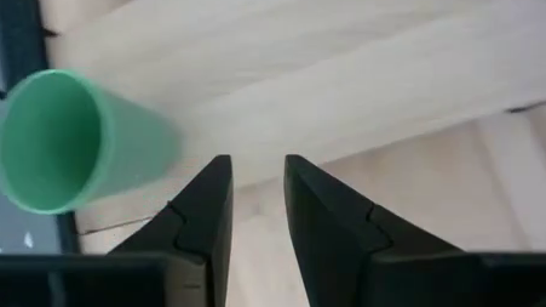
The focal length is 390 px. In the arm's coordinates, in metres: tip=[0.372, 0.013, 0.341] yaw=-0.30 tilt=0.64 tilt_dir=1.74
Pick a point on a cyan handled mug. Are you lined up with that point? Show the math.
Cyan handled mug: at (84, 146)
Where the gripper would land if lowered vertically: (322, 185)
Error right in the picture ~ -0.169 m
Error up in the picture ~ 0.029 m
Picture right, in the arm's axes = (cos(yaw), sin(yaw)) = (cos(-0.30), sin(-0.30)) = (0.955, -0.296)
Picture up, in the arm's axes = (-sin(yaw), cos(yaw)) = (0.296, 0.955)
Move = error right * picture right + error up * picture up = -0.169 * (0.955, -0.296) + 0.029 * (0.296, 0.955) = (-0.153, 0.078) m
New position = tip + move = (0.372, 0.013) + (-0.153, 0.078) = (0.219, 0.091) m
Length of the move = sqrt((-0.153)**2 + 0.078**2) = 0.172 m
Lined up (within 0.02 m)? 0.172 >= 0.02, so no
